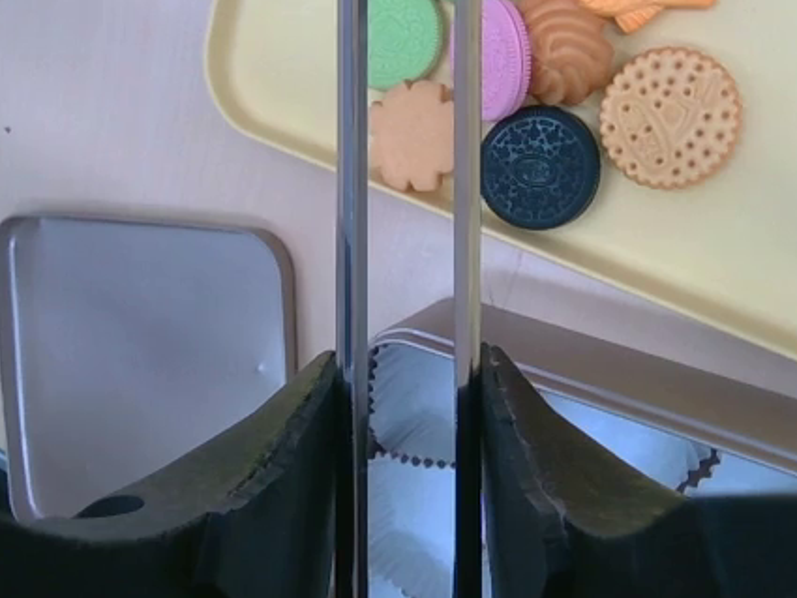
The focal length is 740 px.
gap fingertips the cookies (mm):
156
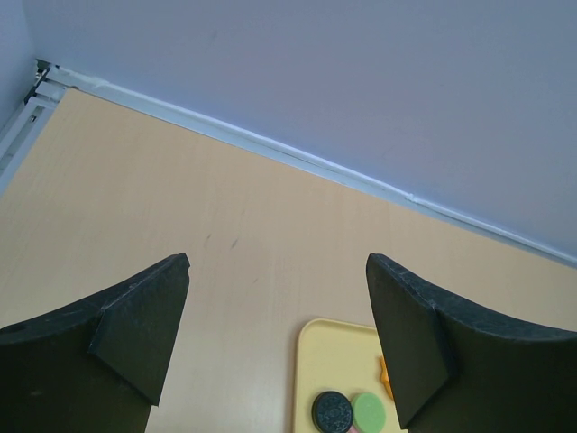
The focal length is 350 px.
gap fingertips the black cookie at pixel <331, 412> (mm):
313
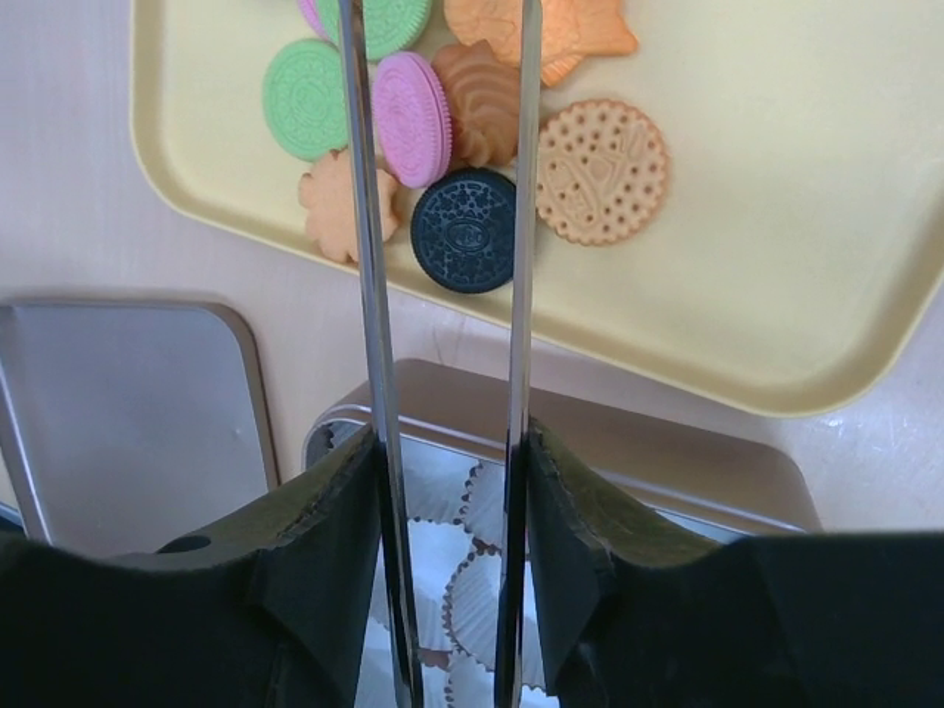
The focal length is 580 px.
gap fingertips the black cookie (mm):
94
